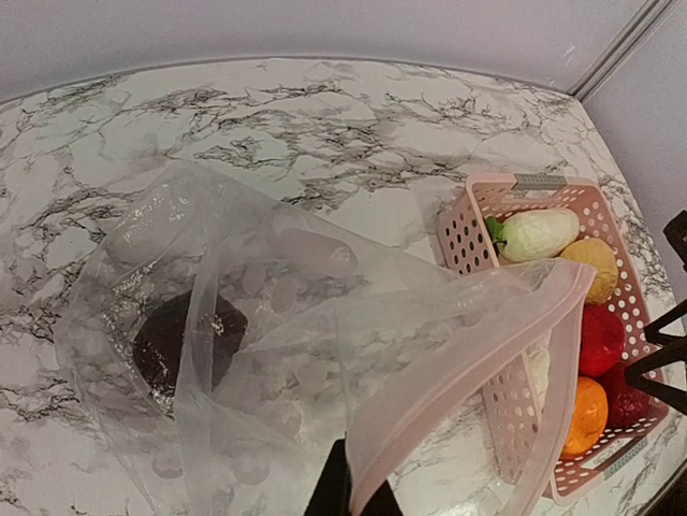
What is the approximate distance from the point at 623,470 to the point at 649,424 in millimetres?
107

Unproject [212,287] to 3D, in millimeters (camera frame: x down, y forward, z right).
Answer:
(19, 290, -116)

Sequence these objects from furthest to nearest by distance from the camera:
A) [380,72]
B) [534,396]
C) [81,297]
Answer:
[380,72]
[81,297]
[534,396]

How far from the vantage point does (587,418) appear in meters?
0.267

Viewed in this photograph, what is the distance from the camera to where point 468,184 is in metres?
0.297

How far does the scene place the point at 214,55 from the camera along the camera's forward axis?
410 millimetres

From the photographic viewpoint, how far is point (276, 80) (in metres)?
0.405

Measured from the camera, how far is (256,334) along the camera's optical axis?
11.29 inches

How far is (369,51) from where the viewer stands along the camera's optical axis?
0.473m

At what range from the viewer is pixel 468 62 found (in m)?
0.523

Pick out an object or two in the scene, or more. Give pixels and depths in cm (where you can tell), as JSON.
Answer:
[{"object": "zipper", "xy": [481, 371]}, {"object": "zip-top bag", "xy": [268, 312], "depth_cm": 29.7}, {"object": "marble table", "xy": [322, 119], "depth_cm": 39.4}]

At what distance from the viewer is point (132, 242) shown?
0.953 feet

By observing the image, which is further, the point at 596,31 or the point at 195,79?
the point at 596,31

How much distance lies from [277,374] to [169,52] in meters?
0.423

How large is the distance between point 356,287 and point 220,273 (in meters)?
0.120

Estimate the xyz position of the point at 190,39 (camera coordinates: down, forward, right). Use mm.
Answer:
(-292, 376, -207)

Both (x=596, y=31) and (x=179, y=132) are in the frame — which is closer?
(x=179, y=132)

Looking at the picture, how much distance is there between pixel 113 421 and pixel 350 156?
1.133 ft
